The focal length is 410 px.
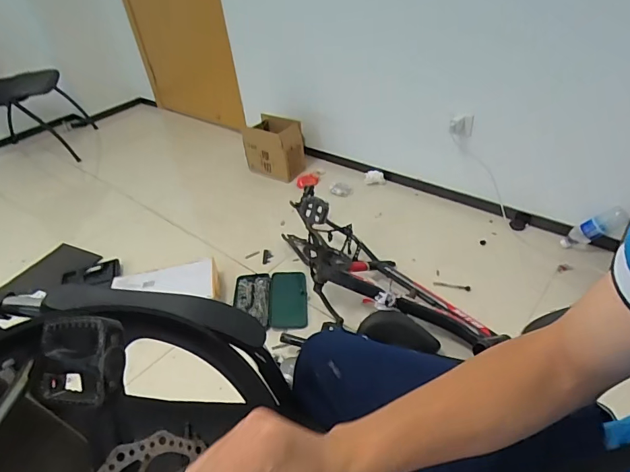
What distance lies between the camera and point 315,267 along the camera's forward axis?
127.4 centimetres

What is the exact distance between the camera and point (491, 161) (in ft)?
4.95

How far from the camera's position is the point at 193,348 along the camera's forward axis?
0.48m

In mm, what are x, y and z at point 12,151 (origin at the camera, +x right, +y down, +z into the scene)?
(-1623, -452, 2208)

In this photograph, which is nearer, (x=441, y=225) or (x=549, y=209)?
(x=549, y=209)

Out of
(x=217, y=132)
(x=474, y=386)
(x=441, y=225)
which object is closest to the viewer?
(x=474, y=386)

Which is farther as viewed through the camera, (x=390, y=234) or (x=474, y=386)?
(x=390, y=234)

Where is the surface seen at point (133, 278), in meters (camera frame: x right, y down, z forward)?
(-0.610, 0.143, 1.386)

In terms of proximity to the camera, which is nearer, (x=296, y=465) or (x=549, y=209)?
(x=296, y=465)

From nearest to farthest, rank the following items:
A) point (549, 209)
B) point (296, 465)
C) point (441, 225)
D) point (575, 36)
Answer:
point (296, 465)
point (575, 36)
point (549, 209)
point (441, 225)

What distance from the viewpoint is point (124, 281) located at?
1.38m

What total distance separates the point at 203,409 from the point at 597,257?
4.390ft

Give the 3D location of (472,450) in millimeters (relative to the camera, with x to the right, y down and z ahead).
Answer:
(129, 176, 339)

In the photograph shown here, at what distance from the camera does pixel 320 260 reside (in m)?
1.27

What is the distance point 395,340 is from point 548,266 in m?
0.65

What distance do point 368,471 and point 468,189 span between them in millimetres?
1469

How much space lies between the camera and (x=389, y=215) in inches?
69.30

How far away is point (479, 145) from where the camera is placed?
4.939ft

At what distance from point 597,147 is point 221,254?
53.46 inches

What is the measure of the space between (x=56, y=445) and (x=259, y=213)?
1.54 m

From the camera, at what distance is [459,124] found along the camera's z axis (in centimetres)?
150.9

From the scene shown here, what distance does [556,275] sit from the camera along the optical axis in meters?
1.39

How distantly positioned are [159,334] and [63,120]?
248.0 centimetres
